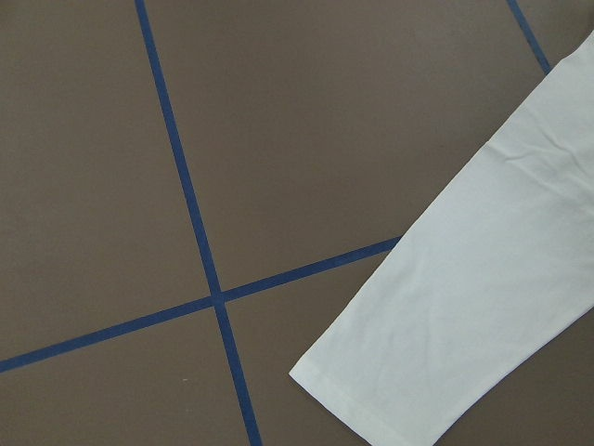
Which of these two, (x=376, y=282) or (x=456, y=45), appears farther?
(x=456, y=45)

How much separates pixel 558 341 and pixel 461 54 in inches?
12.05

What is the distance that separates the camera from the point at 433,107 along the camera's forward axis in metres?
0.45

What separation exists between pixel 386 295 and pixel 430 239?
70 millimetres

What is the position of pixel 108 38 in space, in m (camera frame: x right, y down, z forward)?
(-0.206, -0.203, 0.468)

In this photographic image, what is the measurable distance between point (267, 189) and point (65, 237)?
19.8 centimetres

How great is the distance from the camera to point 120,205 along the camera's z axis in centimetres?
42.0

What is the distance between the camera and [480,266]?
40.5 centimetres

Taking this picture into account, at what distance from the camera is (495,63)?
0.47m

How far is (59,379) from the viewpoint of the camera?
1.243ft

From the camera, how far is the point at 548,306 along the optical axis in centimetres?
39.6

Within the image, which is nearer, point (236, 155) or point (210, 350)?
point (210, 350)

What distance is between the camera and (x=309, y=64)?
0.46 meters

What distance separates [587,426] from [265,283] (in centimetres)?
30.8

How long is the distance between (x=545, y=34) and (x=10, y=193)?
0.59m

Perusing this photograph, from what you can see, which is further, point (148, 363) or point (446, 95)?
point (446, 95)

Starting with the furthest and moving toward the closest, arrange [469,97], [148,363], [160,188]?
[469,97] > [160,188] > [148,363]

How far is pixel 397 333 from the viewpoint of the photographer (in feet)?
1.28

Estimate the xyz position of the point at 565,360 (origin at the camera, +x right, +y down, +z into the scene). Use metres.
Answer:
(0.241, 0.121, 0.386)

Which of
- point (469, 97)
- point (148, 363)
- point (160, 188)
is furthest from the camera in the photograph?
point (469, 97)

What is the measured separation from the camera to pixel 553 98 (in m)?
0.45

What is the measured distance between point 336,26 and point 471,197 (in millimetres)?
236

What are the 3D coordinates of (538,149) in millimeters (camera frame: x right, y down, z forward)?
(246, -78, 439)
